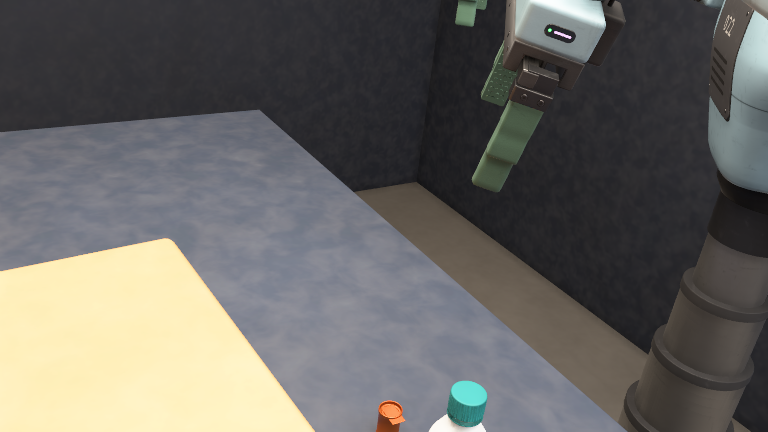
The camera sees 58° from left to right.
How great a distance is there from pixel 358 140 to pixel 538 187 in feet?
2.769

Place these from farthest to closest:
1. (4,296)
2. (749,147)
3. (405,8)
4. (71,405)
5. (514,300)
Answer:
1. (405,8)
2. (514,300)
3. (749,147)
4. (4,296)
5. (71,405)

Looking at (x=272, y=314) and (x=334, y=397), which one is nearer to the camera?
(x=334, y=397)

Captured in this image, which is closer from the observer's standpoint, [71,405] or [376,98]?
[71,405]

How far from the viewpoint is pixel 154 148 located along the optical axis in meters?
1.245

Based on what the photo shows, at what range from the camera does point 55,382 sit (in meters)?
0.425

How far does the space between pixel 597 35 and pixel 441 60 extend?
103.74 inches

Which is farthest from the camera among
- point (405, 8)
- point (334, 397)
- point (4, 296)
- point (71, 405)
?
point (405, 8)

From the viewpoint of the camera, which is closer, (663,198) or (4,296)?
(4,296)

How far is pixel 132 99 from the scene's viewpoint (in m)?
2.438

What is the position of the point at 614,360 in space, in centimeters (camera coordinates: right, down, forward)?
(74.2, 46.5, 222.5)

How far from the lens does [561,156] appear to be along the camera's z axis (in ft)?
8.080

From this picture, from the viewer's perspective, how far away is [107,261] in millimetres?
548

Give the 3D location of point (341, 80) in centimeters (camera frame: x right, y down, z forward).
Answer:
(-17.5, -55.7, 284.1)

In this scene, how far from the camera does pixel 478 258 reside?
8.915 feet

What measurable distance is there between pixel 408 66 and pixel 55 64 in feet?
4.565

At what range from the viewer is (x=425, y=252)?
2.716 metres

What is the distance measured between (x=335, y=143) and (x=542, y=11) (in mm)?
2585

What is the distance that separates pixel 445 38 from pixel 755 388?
1.765 meters

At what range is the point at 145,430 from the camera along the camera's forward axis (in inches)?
15.68

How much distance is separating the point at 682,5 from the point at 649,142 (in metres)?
0.409

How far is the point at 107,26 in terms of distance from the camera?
2.289m

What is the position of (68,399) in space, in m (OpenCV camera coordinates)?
(-0.189, 0.110, 0.413)
